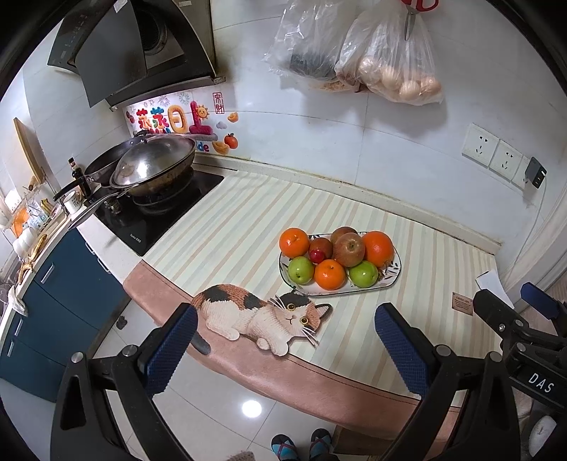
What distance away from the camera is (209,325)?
39.8cm

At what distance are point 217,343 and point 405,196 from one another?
607 millimetres

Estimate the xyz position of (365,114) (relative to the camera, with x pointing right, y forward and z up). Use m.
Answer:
(0.199, 0.447, 0.313)

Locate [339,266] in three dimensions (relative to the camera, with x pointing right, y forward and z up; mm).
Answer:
(107, 416, -51)

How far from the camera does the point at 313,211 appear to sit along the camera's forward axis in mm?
607

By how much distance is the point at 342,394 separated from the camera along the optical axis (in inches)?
11.83

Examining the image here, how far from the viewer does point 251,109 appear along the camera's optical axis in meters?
0.577

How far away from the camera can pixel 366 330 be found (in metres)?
0.380

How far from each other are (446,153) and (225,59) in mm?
665

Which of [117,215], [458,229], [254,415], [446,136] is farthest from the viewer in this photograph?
[254,415]

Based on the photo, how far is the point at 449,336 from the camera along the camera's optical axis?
34.1 cm

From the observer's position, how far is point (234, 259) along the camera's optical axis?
19.94 inches

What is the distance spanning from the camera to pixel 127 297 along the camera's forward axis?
3.919 ft

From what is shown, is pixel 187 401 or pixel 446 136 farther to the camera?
pixel 187 401

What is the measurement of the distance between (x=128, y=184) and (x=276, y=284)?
1.663 feet

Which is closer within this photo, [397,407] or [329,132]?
[397,407]

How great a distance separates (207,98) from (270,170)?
35.2 cm

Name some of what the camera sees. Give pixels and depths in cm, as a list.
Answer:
- lidded wok (152, 166): 51.7 cm
- black hob (156, 216): 62.2 cm
